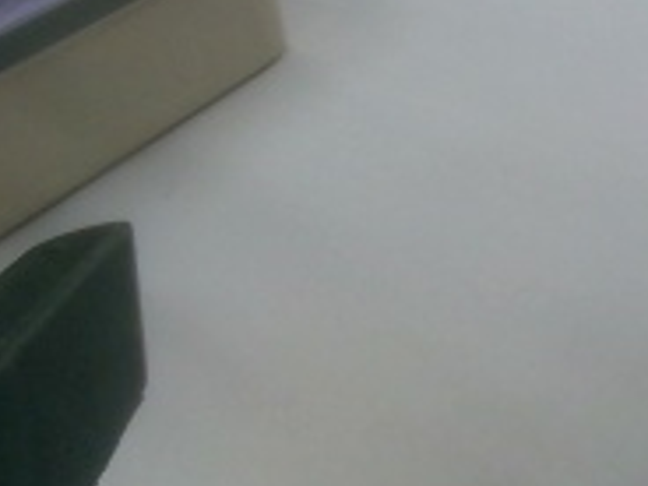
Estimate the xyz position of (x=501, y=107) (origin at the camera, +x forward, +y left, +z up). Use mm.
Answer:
(365, -87, 66)

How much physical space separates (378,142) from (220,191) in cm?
7.8

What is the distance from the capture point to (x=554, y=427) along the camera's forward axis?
23.6 centimetres

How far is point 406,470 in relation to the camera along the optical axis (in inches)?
9.36

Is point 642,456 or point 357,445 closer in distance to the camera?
point 642,456

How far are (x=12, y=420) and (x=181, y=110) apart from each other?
0.357 meters

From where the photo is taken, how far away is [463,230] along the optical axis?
0.309 m

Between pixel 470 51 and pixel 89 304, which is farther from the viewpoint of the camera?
pixel 470 51

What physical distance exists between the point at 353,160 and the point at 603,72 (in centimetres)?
13.3

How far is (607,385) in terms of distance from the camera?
243 millimetres

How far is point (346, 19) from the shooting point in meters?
0.465

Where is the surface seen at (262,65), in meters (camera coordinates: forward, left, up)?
(0.435, 0.034, 0.101)

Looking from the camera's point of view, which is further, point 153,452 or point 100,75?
point 100,75

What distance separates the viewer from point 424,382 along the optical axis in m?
0.260

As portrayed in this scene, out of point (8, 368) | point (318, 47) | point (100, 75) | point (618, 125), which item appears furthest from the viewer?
point (318, 47)

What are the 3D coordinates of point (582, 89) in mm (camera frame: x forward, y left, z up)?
(360, -126, 74)

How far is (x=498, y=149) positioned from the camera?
1.120ft

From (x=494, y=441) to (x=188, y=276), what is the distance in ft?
0.485

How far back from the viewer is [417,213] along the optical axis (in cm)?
32.2

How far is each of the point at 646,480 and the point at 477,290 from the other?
91mm

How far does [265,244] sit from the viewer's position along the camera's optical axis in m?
0.330

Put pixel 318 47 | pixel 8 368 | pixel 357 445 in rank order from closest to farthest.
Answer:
pixel 8 368
pixel 357 445
pixel 318 47

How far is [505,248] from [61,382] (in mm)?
241
